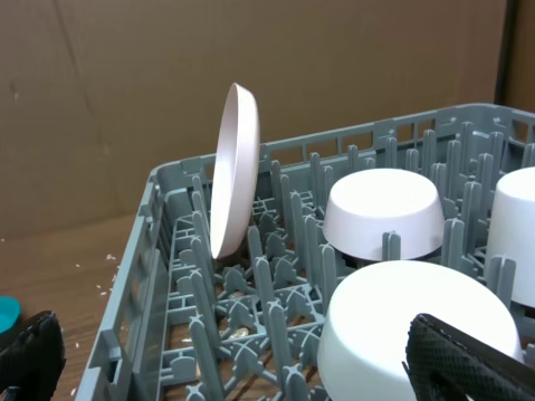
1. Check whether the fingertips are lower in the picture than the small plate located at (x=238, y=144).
yes
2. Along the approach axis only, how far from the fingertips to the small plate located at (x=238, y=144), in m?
approximately 0.221 m
